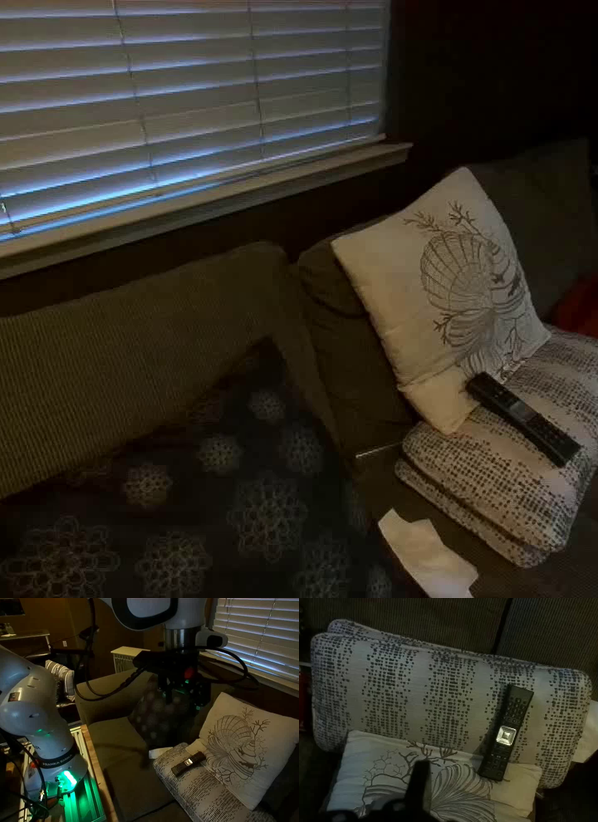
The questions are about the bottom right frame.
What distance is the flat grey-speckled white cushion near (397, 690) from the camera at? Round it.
The flat grey-speckled white cushion near (397, 690) sits about 65 centimeters away.

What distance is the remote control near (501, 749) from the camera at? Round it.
The remote control near (501, 749) sits about 65 centimeters away.

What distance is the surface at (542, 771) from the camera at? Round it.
The surface at (542, 771) sits about 71 centimeters away.

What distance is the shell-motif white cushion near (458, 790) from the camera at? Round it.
The shell-motif white cushion near (458, 790) sits about 65 centimeters away.

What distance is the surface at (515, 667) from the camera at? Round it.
The surface at (515, 667) sits about 68 centimeters away.

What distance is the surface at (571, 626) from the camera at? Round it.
The surface at (571, 626) sits about 71 centimeters away.

